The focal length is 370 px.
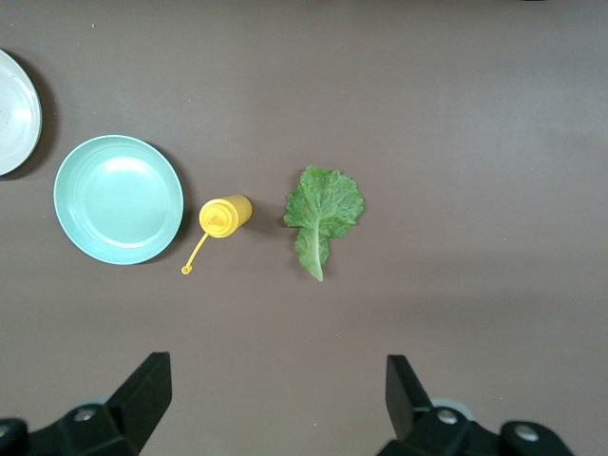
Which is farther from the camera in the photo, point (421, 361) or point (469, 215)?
point (421, 361)

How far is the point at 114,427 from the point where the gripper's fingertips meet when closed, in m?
0.073

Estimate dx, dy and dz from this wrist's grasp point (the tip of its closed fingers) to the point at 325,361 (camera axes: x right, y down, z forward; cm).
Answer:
(4.3, 16.4, 46.0)

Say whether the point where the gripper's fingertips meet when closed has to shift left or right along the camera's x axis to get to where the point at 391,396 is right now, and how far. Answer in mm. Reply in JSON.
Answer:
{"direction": "right", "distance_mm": 43}

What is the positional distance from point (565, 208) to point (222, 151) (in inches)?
21.75

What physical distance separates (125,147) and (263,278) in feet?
0.964

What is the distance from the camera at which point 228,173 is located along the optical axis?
57.6cm

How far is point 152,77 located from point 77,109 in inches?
5.05

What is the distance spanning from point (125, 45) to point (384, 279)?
540mm

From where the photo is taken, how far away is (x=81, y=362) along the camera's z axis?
62.5 cm

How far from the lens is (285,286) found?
0.604 m

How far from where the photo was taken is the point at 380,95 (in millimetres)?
558

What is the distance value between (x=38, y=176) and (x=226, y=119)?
31.4 centimetres

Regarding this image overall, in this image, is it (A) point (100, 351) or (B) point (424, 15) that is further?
(A) point (100, 351)

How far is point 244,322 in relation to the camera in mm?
614

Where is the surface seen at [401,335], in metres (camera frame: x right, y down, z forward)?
(0.160, 0.179, 0.617)

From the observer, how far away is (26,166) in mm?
575

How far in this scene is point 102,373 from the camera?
0.628m

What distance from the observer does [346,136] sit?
1.862 ft

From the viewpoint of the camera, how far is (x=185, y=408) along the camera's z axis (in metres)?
0.638

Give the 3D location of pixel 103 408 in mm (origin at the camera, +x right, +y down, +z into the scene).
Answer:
(-61, 54, 109)

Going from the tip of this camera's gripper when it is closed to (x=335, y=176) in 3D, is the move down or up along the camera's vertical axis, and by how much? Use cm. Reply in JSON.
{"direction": "up", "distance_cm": 14.2}

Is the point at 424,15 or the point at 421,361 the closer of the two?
the point at 424,15

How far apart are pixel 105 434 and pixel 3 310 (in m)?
0.690

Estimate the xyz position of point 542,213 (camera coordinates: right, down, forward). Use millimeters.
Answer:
(379, -26, 585)
